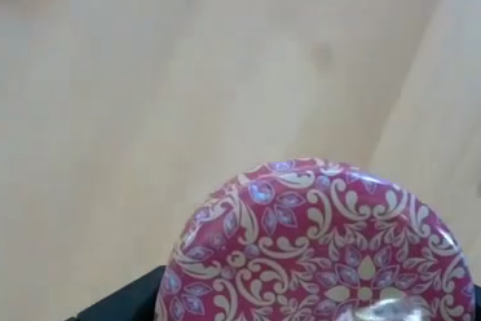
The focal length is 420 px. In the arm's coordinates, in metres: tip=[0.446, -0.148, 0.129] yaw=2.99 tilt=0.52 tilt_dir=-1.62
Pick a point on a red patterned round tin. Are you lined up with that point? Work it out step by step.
Red patterned round tin: at (314, 300)
Spot straight below the gripper: (298, 285)
Gap right in the image ≈ 0.002 m
Gap up in the image ≈ -0.003 m
Image right, in the arm's axes = (cos(yaw), sin(yaw)) = (cos(2.99), sin(2.99)) = (-0.989, 0.151)
Image up, in the arm's axes = (-sin(yaw), cos(yaw)) = (-0.151, -0.989)
Move = gap right * image right + gap up * image up = 0.002 * (-0.989, 0.151) + (-0.003) * (-0.151, -0.989) = (-0.002, 0.003) m
Target = tip + move = (0.446, -0.148) + (-0.002, 0.003) = (0.444, -0.145) m
Distance to move = sqrt((-0.002)^2 + 0.003^2) = 0.004 m
Lined up (within 0.02 m)? 0.004 < 0.02, so yes
